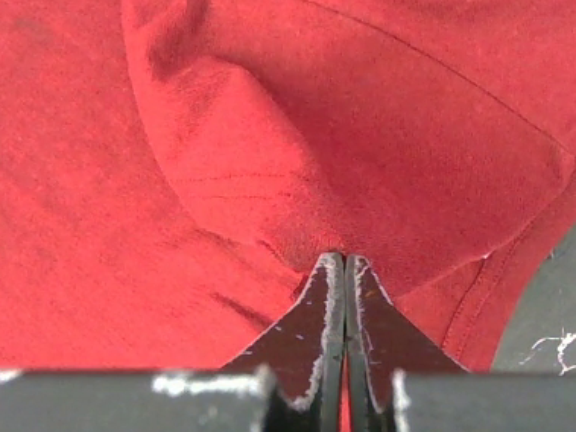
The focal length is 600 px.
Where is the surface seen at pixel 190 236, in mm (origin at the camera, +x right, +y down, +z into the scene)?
(-44, 9, 283)

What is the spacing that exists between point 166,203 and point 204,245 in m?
0.026

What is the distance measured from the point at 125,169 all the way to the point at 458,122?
153 mm

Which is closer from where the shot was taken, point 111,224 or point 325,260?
point 325,260

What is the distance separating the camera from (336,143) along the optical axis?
25.6 cm

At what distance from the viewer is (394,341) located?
0.091m

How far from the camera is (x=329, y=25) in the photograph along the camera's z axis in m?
0.258

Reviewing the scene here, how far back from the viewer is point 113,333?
29.0 centimetres

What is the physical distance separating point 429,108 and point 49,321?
0.202 meters

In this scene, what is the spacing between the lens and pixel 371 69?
260mm

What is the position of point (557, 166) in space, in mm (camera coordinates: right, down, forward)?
(120, -22, 255)

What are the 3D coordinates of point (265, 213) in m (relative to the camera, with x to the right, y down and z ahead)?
(-0.008, -0.001, 0.222)

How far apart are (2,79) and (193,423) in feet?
0.935

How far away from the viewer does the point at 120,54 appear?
27.5 cm

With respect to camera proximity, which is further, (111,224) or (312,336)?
(111,224)

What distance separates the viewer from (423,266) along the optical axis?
0.783 ft

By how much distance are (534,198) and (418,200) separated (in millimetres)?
53

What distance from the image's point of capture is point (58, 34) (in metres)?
0.275

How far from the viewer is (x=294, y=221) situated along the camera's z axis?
21.6 cm

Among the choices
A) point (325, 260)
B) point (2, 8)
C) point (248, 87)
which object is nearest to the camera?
point (325, 260)

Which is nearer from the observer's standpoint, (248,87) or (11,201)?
(248,87)

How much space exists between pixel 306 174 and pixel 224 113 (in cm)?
4.6

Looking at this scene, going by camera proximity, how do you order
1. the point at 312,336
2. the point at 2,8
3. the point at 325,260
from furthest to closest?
the point at 2,8
the point at 325,260
the point at 312,336
